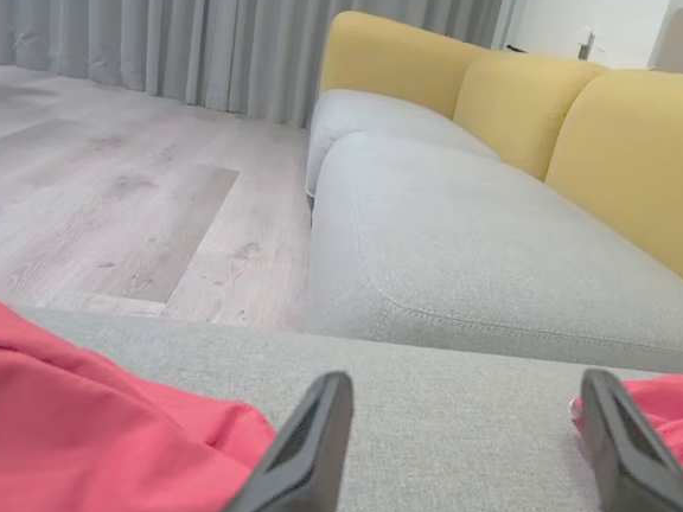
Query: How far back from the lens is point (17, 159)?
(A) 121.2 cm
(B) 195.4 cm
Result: B
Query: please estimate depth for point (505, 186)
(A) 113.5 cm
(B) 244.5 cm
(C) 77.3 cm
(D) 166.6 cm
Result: A
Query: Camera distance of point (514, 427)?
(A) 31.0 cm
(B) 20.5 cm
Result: A
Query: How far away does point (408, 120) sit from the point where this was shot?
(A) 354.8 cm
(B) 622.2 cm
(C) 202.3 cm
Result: C
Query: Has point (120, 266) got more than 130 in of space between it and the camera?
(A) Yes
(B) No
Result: B
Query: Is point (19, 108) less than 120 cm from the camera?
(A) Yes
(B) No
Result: B
